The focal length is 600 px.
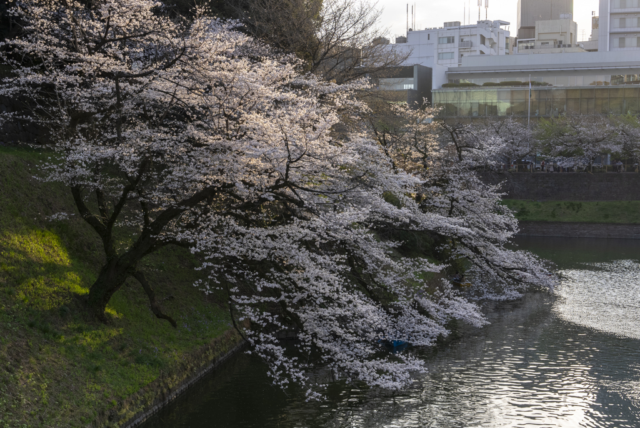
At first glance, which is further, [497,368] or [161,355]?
[497,368]

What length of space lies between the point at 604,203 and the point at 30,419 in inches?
1925

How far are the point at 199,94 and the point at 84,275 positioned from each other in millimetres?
5069

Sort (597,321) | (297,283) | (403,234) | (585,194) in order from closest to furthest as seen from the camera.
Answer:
(297,283), (597,321), (403,234), (585,194)

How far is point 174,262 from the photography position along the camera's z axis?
18172mm

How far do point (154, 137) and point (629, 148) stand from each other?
49.9 metres

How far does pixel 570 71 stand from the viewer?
78.9 m

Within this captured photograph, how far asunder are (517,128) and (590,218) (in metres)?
17.0

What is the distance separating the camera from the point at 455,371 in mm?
15797

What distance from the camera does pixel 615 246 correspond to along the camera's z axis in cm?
4153

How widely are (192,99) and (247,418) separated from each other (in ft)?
24.4

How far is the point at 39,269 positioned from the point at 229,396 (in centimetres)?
507

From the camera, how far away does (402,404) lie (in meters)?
13.4

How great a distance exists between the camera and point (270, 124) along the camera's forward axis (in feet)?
41.5

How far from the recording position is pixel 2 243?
12766mm

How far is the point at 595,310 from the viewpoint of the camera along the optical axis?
22.9 meters

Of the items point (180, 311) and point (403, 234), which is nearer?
point (180, 311)

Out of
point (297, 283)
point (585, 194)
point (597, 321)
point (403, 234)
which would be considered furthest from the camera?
point (585, 194)

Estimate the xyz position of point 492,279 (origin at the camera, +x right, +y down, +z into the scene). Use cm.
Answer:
(791, 300, 2739)

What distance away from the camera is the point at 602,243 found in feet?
142

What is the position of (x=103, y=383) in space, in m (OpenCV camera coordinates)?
(-4.15, 3.24, 11.41)

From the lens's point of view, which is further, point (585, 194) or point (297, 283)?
point (585, 194)

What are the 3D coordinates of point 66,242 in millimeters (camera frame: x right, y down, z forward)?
(-6314, 708, 14852)
